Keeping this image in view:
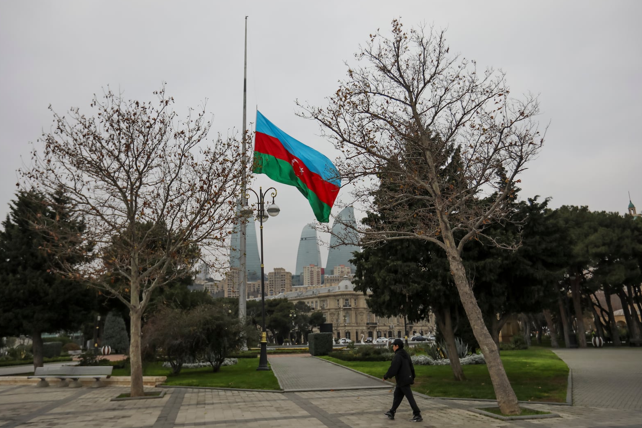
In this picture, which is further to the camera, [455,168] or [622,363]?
[622,363]

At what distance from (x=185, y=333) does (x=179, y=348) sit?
2.46 ft

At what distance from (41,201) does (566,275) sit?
3754 centimetres

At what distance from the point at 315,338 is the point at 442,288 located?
681 inches

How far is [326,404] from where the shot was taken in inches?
475

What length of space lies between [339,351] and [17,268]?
17.5 meters

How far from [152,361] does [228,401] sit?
975cm

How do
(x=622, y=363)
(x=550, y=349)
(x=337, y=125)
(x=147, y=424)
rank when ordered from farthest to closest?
(x=550, y=349)
(x=622, y=363)
(x=337, y=125)
(x=147, y=424)

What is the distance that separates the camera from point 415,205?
14.9 meters

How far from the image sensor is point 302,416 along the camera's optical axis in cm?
1038

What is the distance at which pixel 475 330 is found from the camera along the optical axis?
1029 cm

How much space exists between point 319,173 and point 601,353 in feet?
69.0

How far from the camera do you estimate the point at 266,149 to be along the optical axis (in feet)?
71.6

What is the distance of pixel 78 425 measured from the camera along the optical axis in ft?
32.1

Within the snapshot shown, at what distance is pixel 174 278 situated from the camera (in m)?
15.7

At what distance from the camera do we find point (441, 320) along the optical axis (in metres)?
15.9

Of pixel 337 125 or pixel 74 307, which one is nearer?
pixel 337 125

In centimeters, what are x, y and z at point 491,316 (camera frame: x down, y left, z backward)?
(333, -552, -1578)

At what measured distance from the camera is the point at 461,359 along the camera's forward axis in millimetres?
21436

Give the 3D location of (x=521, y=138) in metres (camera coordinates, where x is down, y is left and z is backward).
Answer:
(-1.64, -4.36, -10.56)

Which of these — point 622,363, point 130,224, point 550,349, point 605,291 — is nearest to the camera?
point 130,224

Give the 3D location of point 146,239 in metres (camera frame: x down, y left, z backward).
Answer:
(0.76, 5.26, -14.69)

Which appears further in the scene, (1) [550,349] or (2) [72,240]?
(1) [550,349]
